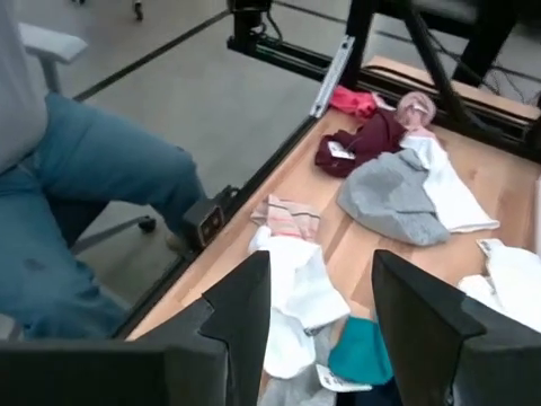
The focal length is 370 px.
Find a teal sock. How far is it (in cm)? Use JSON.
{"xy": [358, 362], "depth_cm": 35.4}
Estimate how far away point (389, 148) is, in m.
0.569
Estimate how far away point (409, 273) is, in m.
0.087
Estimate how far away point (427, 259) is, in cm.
47.6
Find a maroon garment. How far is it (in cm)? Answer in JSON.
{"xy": [378, 135], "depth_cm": 56.6}
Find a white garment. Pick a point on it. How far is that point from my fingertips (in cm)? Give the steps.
Where the fingertips would meet: pixel (319, 267), depth ≈ 10.9 cm
White garment: pixel (463, 218), depth ≈ 51.5 cm
Forward = object depth - fingertip depth = 51.5 - 10.9 = 40.6 cm
Right of the fingertips ≈ 24.4 cm
Down from the fingertips ≈ 0.0 cm
Straight-line distance = √(forward² + right² + down²) = √(40.6² + 24.4² + 0.0²) = 47.4 cm
